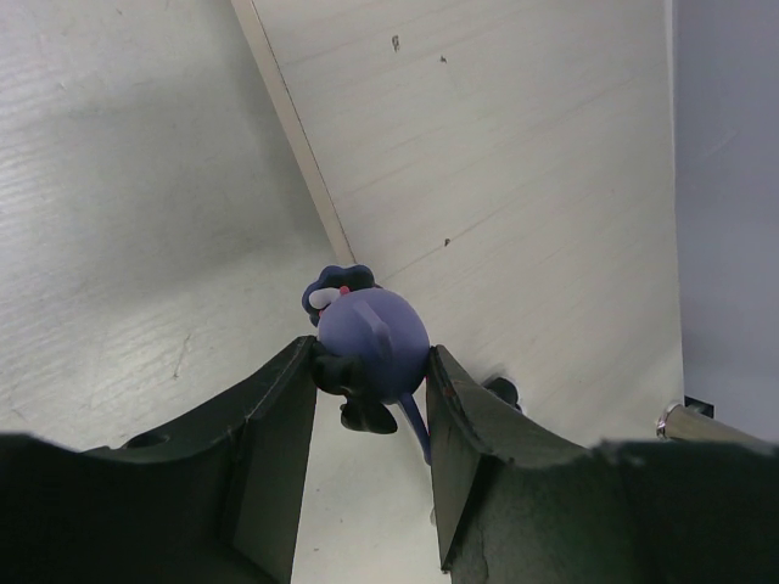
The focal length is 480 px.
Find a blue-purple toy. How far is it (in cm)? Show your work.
Pixel: (363, 321)
Edges: (366, 375), (423, 324)
Span in pixels = √((423 - 366)² + (375 - 324)²) = 76 px
Real span ≈ 2.3 cm
Distance from the camera = focal length · real span / span in pixels = 480 · 2.3 / 76 = 14.5 cm
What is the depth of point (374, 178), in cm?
16.9
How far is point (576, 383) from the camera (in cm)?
26.8
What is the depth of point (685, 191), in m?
0.440
